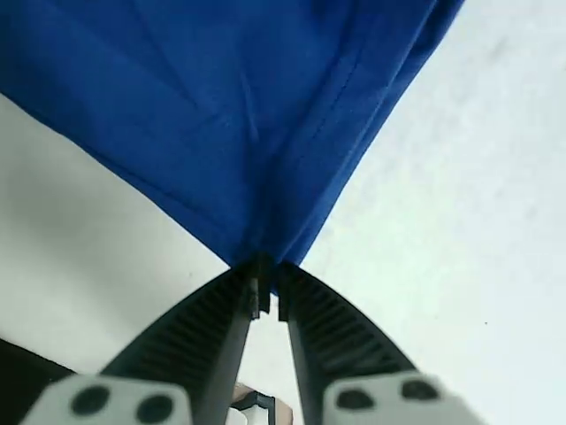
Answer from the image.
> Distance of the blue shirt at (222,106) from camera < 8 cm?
No
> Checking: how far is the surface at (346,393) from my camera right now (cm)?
7.5 cm
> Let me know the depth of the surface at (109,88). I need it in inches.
6.6 in
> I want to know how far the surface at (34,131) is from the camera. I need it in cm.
18.2 cm
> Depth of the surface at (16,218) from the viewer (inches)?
8.0 in
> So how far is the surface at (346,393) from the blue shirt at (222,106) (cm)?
12.8 cm
